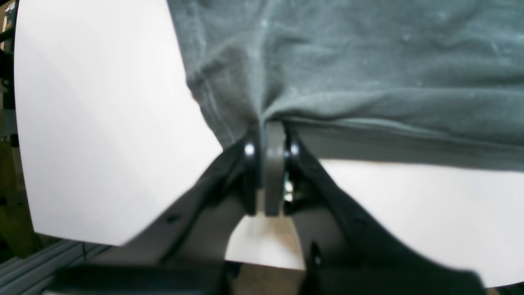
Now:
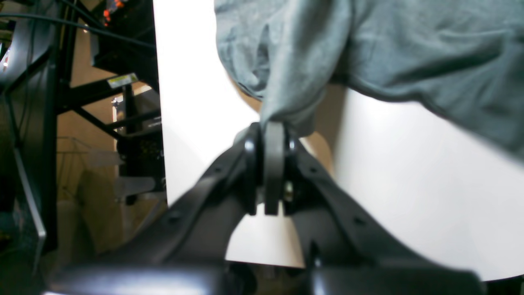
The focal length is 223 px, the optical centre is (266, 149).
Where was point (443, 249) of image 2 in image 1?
[429, 249]
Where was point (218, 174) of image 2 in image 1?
on the gripper
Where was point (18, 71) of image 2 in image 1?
out of view
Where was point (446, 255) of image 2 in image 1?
[430, 256]
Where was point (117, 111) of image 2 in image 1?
out of view
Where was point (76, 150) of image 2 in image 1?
out of view
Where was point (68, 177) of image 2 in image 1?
out of view
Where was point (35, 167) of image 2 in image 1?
out of view
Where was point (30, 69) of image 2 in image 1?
out of view
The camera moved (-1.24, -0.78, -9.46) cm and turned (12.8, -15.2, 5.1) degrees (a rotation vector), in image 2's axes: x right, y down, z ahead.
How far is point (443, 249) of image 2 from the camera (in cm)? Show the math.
In image 1: (429, 249)
Lens distortion: small
With the camera's turn undone = (429, 249) rotated by (-12.8, 15.2, -5.1) degrees = (606, 339)
Disparity in x = 606 - 443 = 163 px
Pixels from centre = 606 - 266 = 340 px
Depth = (focal length × move right - pixels from centre × move ahead) / disparity = (223 × (-1.24) - 340 × (-9.46)) / 163 = (-276.52 - (-3216.4)) / 163 = 2939.88 / 163 = 18.0 cm
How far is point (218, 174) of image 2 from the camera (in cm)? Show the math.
In image 1: it moves with the camera, so can't triangulate
Depth by eye ≈ 8.3 cm
